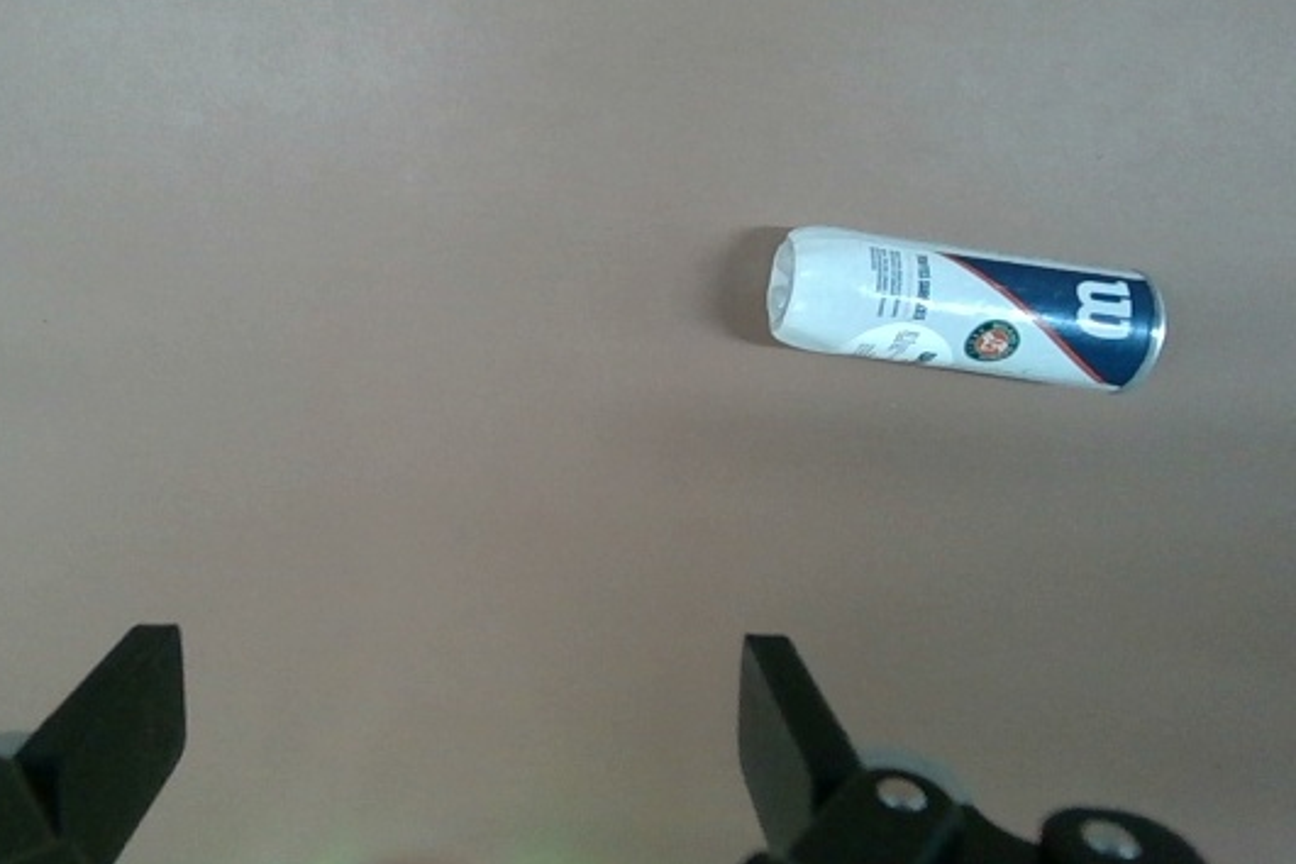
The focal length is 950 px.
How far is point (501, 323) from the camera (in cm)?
62.2
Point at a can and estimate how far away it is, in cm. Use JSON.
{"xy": [853, 294], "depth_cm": 53.7}
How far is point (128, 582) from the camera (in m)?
0.67
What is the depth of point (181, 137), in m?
0.61
